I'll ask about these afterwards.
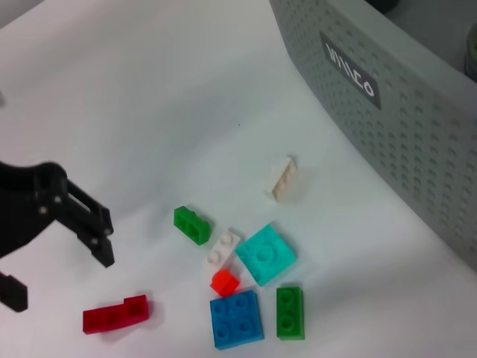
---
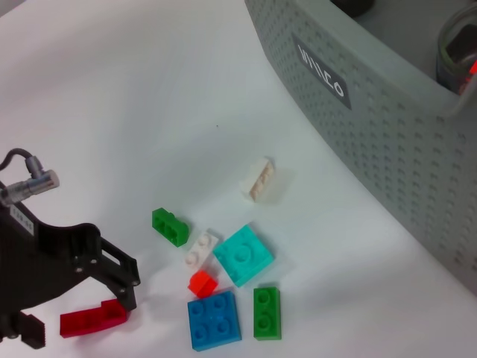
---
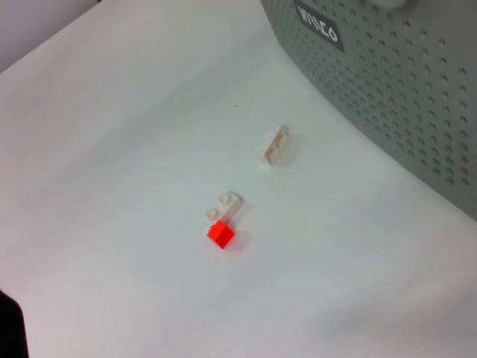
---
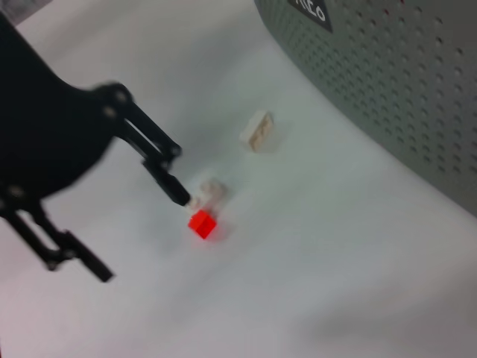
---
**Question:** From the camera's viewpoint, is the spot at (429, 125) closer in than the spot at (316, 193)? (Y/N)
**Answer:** Y.

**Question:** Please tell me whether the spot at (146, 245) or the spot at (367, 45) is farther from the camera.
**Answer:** spot at (146, 245)

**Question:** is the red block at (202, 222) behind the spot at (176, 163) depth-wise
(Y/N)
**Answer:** N.

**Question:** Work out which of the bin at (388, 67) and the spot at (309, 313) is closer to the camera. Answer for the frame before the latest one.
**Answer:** bin at (388, 67)

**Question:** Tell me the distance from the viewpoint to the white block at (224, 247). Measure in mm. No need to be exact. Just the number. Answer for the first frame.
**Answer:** 325

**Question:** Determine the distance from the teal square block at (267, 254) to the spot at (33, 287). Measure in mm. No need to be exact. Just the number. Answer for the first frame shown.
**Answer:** 206

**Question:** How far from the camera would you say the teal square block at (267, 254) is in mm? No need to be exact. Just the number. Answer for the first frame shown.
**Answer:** 312

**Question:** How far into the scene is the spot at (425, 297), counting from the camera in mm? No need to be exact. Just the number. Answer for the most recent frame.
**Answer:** 256

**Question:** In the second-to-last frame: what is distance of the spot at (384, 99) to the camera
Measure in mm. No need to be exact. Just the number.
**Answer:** 267

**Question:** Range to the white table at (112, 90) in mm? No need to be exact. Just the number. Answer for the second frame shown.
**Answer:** 461

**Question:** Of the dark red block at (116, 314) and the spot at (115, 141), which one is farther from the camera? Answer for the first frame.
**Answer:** spot at (115, 141)

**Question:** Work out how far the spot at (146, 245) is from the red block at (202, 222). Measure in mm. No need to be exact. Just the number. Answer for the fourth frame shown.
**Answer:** 57

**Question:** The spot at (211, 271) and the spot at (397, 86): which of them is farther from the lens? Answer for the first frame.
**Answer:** spot at (211, 271)

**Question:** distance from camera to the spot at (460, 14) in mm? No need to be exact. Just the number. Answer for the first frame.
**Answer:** 363

